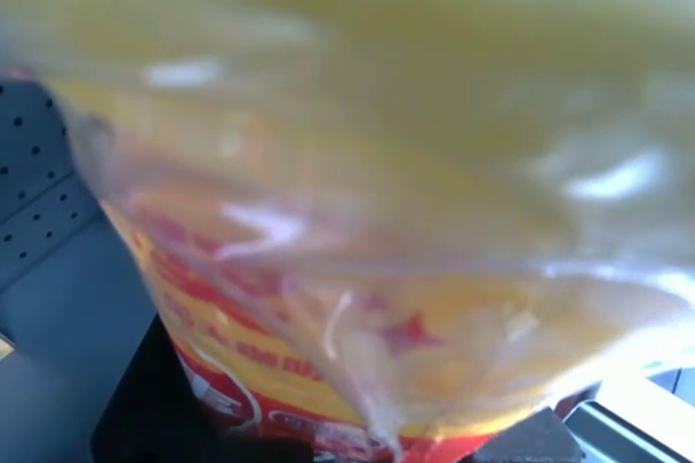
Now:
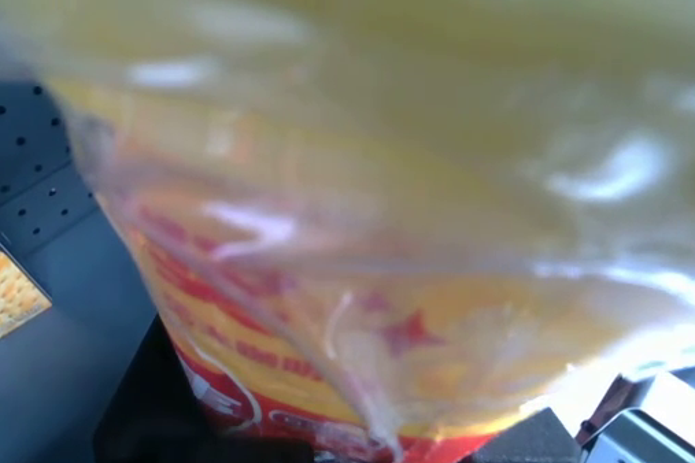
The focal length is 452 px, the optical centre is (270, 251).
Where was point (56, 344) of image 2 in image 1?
[21, 389]
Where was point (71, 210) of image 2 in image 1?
[30, 252]
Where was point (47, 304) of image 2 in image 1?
[9, 350]
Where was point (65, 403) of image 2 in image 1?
[32, 449]
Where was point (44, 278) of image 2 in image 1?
[5, 324]
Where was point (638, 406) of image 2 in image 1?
[593, 398]
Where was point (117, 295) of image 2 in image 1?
[80, 334]
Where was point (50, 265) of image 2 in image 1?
[11, 308]
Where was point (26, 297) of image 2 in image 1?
out of view
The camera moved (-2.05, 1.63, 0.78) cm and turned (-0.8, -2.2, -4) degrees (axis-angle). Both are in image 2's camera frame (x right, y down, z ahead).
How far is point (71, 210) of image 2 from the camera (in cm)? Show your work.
Match in image 1: (30, 252)
Lens distortion: small
Without the rotation = (30, 252) rotated by (0.8, 2.2, 4) degrees = (52, 230)
Parallax in y = 230 − 210 = 20 px
Pixels from centre = 230 − 251 = -21 px
Depth = (focal length × move down − pixels from centre × move ahead) / parallax = (452 × 1.63 − (-21) × 0.78) / 20 = (736.76 − (-16.38)) / 20 = 753.14 / 20 = 37.7 cm
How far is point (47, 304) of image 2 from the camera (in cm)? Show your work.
Match in image 1: (9, 350)
Lens distortion: small
Without the rotation = (9, 350) rotated by (0.8, 2.2, 4) degrees = (26, 324)
Parallax in x = 26 − 47 = -21 px
Pixels from centre = 26 − 270 = -244 px
Depth = (focal length × move right − pixels from centre × move ahead) / parallax = (452 × (-2.05) − (-244) × 0.78) / (-21) = (-926.6 − (-190.32)) / (-21) = -736.28 / (-21) = 35.1 cm
